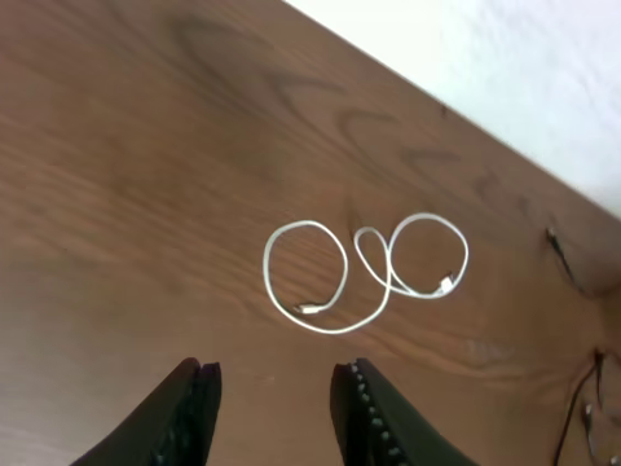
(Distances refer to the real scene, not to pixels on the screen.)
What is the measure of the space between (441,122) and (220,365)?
0.44 metres

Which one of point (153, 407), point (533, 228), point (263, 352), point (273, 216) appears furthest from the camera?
point (533, 228)

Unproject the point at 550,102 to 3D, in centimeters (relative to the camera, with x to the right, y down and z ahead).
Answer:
(30.6, -16.7, 56.1)

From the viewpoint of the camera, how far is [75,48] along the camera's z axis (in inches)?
14.18

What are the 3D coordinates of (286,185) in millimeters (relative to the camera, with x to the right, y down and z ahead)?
(-27, -51, 453)

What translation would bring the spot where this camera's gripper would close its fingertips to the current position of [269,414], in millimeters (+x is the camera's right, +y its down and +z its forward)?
(-32, 143, 311)

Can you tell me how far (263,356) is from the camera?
1.346ft

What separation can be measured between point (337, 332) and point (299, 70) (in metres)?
0.30

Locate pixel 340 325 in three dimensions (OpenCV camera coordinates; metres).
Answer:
(0.032, 0.101, 0.462)

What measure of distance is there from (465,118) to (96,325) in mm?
547

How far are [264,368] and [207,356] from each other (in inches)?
2.35

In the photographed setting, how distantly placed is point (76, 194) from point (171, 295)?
120 millimetres

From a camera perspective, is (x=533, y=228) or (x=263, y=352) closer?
(x=263, y=352)

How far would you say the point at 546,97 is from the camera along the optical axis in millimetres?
555

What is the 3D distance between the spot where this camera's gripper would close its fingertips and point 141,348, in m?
0.30

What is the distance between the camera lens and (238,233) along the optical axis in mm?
416

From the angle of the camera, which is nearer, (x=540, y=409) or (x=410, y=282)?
(x=410, y=282)

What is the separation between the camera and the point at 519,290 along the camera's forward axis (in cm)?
62.6

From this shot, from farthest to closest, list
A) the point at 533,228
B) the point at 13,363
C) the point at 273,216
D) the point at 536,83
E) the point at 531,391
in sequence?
the point at 533,228 > the point at 531,391 > the point at 536,83 > the point at 273,216 > the point at 13,363

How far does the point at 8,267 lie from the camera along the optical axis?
0.31 m

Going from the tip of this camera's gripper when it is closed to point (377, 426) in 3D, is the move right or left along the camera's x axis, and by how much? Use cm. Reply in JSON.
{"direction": "right", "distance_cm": 2.0}

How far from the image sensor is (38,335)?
315mm

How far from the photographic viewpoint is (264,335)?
414mm

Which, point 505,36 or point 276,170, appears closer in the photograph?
point 276,170

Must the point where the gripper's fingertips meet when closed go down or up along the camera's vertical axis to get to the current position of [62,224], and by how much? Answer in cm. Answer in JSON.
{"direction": "up", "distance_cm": 4.1}

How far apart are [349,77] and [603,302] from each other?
57.7 centimetres

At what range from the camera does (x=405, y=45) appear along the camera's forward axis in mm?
518
